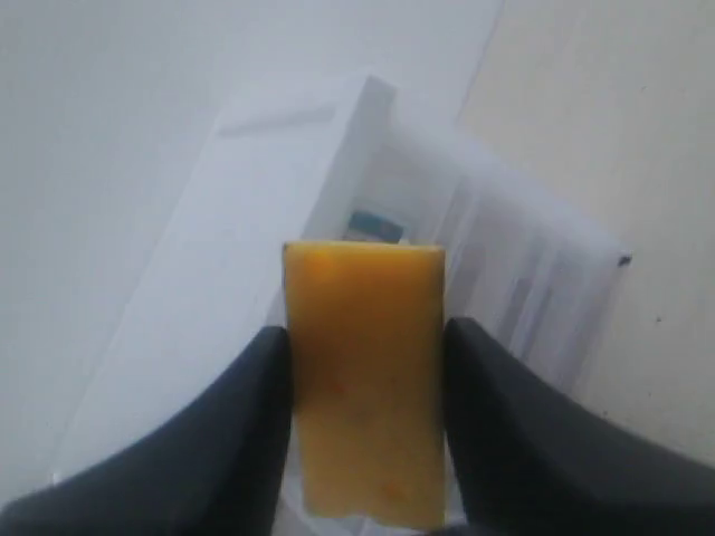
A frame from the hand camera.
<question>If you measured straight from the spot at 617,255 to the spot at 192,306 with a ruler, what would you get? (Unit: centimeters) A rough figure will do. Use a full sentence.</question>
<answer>The vector from the spot at 617,255 to the spot at 192,306 has a length of 29 centimeters.</answer>
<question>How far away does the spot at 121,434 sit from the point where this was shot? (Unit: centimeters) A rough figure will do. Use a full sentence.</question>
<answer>The image puts the spot at 121,434 at a depth of 35 centimeters.</answer>
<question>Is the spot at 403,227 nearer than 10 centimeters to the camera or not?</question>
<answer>No.</answer>
